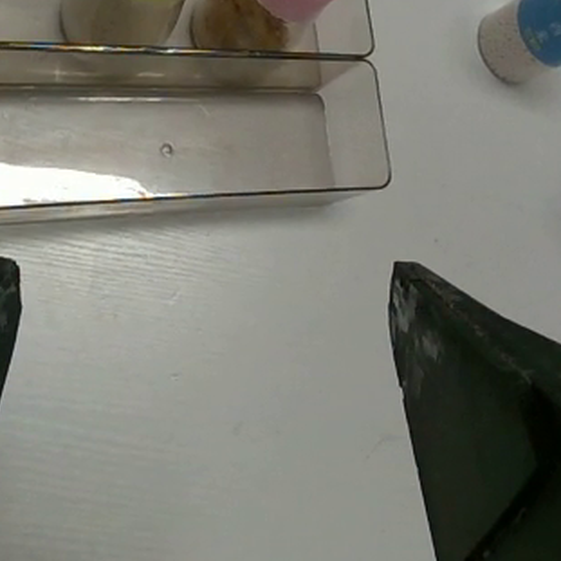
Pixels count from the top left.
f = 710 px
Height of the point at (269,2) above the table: 0.086 meters
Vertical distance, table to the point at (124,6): 0.073 meters
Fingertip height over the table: 0.252 meters
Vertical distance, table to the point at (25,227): 0.000 meters
